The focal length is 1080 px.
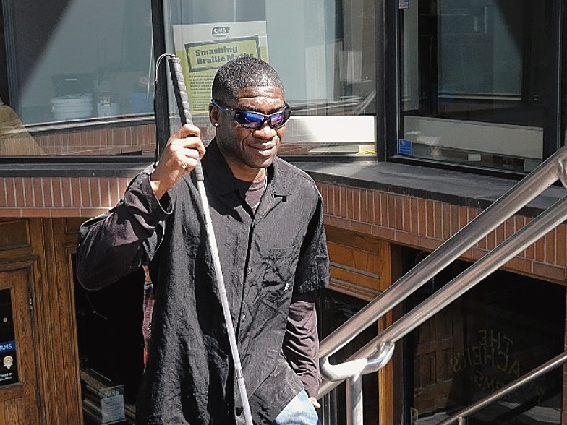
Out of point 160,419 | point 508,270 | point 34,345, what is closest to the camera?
point 160,419

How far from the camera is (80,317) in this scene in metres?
9.97

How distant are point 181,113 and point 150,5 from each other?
4.83 meters

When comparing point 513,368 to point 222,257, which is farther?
point 513,368

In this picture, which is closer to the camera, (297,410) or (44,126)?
(297,410)

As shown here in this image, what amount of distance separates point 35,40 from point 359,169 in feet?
8.52

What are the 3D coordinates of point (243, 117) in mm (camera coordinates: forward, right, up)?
(3023, -112, 264)

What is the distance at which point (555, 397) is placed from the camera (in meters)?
5.88

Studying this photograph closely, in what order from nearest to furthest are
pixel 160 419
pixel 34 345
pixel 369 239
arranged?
pixel 160 419 < pixel 369 239 < pixel 34 345

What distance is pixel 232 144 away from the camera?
121 inches

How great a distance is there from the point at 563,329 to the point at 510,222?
30.3 inches

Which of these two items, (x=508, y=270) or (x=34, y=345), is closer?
(x=508, y=270)

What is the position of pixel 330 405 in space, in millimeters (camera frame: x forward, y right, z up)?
(7949, 349, -1421)

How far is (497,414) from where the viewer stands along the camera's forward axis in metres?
6.40

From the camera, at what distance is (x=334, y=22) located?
7.28m

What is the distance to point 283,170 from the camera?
10.3ft

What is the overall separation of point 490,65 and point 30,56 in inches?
133

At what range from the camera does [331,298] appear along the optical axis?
784 centimetres

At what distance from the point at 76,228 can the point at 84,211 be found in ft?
6.60

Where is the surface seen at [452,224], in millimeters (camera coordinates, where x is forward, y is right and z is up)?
(5911, 917, -66)

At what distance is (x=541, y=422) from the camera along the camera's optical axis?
6.05 meters

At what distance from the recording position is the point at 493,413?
6435mm

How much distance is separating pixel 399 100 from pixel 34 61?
106 inches
